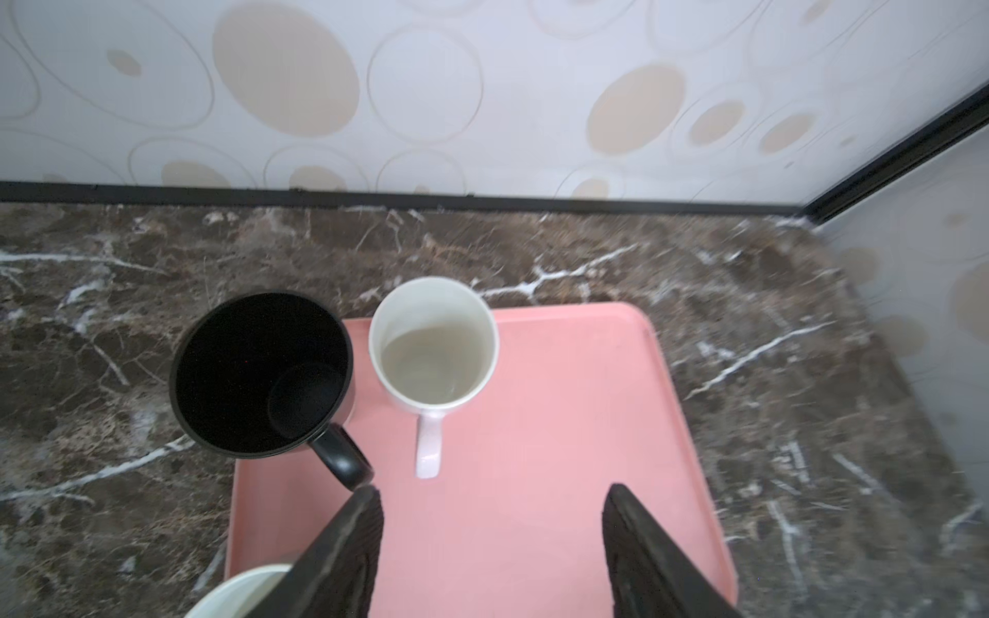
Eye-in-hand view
By how much should the gripper move forward to bring its tips level with the pink tray at (535, 428)?
171 mm.

On which side, left or right, of the fingers is the pink tray at (535, 428)?
Right.

How far is the upright black mug at (262, 375) in front of your fingers, counting only the gripper's forward direction?
143 mm.

Do I correct left or right to get aligned with the upright black mug at (262, 375)?
Left.

